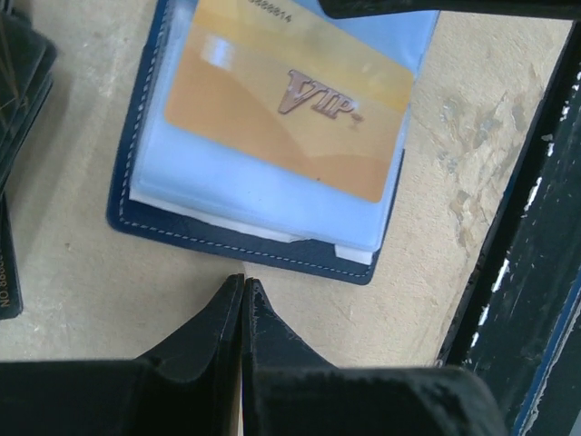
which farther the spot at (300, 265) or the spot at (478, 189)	the spot at (478, 189)
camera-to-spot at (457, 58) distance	178 millimeters
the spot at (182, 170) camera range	117 millimeters
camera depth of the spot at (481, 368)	221 millimeters
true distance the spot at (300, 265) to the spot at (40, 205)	93 millimeters
